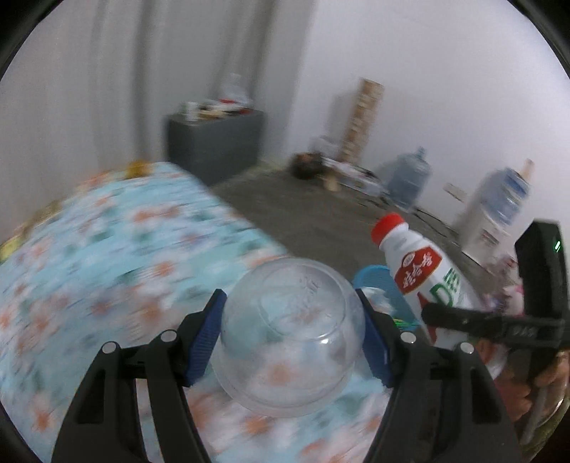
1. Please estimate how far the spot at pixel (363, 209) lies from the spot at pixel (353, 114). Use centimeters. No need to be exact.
73 cm.
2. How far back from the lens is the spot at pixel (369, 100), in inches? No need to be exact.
48 in.
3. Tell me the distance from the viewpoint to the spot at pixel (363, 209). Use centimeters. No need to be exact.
132 cm.
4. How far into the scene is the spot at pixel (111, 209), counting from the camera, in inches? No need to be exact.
11 in.
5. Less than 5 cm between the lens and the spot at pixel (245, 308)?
No.
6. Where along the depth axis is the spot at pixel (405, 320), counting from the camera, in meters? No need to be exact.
0.59 m.
